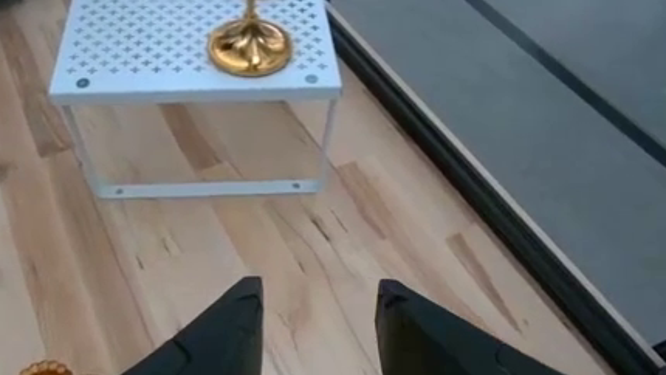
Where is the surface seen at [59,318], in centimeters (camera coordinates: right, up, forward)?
(-22.6, -10.8, 38.6)

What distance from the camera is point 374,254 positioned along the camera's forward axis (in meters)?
0.468

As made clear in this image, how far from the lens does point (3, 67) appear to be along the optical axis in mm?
540

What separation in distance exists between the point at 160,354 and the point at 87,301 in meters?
0.385

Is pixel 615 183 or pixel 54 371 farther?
pixel 615 183

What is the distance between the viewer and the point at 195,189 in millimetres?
479

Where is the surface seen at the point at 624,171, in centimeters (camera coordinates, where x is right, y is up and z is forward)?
(98.9, 5.2, 184.2)

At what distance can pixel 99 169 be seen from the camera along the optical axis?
1.567 feet

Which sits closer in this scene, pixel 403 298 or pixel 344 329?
pixel 403 298

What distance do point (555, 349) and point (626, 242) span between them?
4.637 ft

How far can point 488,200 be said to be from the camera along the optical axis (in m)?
0.508

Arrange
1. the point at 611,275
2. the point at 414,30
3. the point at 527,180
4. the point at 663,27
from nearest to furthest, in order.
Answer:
the point at 611,275, the point at 527,180, the point at 414,30, the point at 663,27

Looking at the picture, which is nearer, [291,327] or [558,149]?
[291,327]

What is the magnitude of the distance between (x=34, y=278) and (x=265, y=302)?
0.201m

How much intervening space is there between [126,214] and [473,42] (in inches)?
77.75

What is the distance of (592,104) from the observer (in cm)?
202.8

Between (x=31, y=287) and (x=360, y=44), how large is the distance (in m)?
0.445

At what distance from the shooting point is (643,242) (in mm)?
1670

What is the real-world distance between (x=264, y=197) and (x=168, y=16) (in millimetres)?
184

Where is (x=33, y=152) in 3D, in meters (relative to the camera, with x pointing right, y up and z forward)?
(-0.304, 0.036, 0.477)

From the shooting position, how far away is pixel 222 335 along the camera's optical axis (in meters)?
0.074

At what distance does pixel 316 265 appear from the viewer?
17.81 inches

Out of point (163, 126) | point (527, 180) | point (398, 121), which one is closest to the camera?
point (163, 126)
